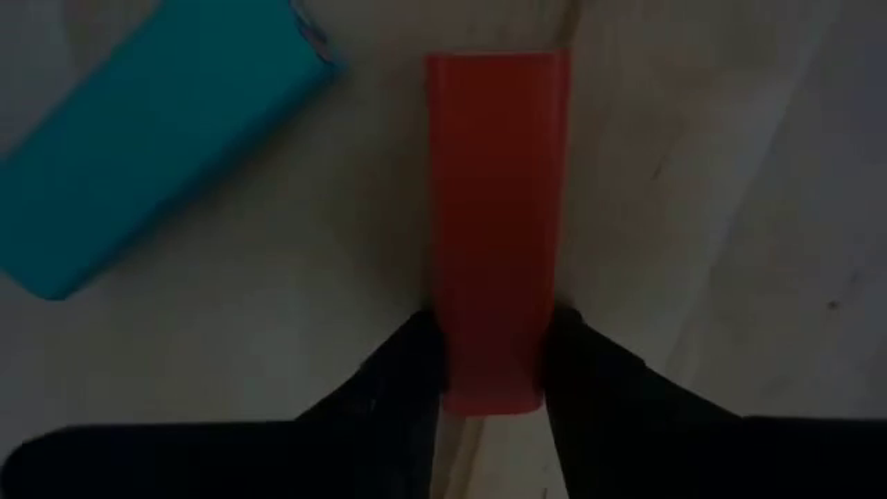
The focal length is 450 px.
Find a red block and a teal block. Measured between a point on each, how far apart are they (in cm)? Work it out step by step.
Red block: pixel (495, 208), depth ≈ 8.3 cm
Teal block: pixel (146, 139), depth ≈ 6.9 cm
Offset across the image ≈ 5.6 cm
Depth offset = 8.3 - 6.9 = 1.4 cm
Straight-line distance = sqrt(offset across the image^2 + depth offset^2) = sqrt(5.6^2 + 1.4^2) = 5.8 cm
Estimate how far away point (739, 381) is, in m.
0.109
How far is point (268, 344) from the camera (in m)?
0.102
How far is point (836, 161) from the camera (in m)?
0.087
